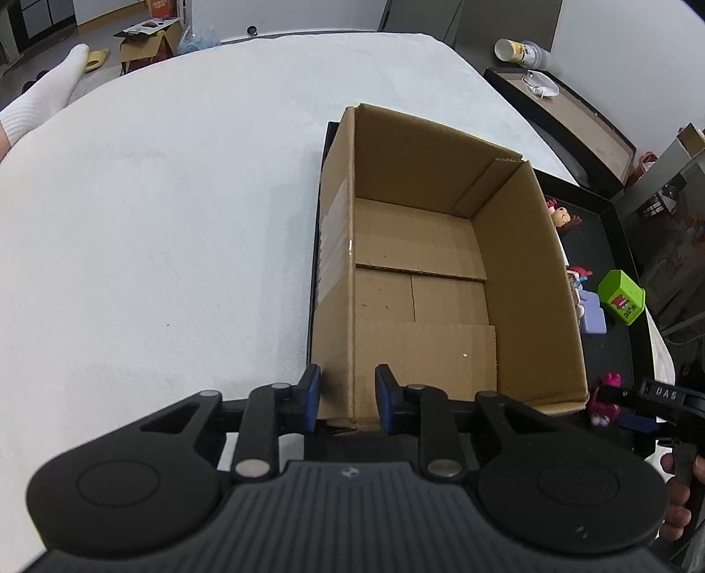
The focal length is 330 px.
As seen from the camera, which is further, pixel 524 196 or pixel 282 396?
pixel 524 196

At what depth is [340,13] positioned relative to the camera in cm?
112.6

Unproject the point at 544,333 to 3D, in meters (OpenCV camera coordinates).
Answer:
(0.137, 0.027, 0.202)

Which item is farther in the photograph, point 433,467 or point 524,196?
point 524,196

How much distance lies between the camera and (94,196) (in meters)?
0.254

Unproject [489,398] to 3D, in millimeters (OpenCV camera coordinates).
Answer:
(45, 33, 96)

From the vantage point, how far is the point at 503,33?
568mm

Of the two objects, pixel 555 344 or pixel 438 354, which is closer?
pixel 555 344

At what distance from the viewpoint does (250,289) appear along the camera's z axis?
0.814 ft

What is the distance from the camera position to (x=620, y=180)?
1.490 feet

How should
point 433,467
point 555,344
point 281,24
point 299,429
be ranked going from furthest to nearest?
point 281,24 → point 555,344 → point 299,429 → point 433,467

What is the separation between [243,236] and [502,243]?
0.220 metres

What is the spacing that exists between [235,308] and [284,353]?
5.1cm

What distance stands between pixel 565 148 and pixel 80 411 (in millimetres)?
775

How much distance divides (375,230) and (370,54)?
0.378 metres

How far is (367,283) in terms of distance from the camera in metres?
0.253

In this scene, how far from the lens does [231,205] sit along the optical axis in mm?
276

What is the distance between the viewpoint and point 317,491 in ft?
0.184

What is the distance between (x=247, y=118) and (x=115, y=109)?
20.6 cm

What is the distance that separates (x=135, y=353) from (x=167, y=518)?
0.212 metres

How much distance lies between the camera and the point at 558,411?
0.517ft

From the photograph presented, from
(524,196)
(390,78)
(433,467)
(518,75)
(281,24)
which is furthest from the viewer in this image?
(281,24)

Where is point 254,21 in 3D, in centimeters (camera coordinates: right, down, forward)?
(-41.7, -117.9, 100.5)
